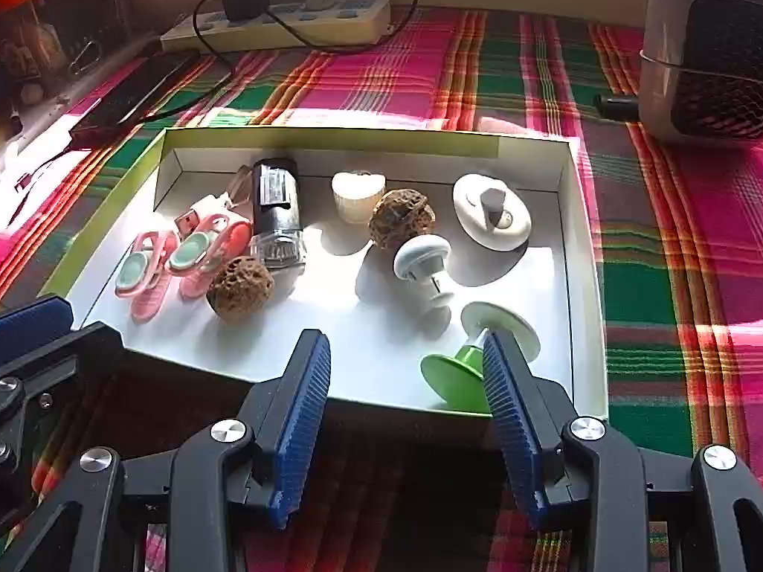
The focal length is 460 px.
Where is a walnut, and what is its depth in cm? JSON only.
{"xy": [238, 291], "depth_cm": 18.2}
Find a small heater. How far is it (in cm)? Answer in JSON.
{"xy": [717, 53], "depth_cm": 21.6}
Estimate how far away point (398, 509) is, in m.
0.138
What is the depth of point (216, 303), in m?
0.182
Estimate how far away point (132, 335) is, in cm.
19.1
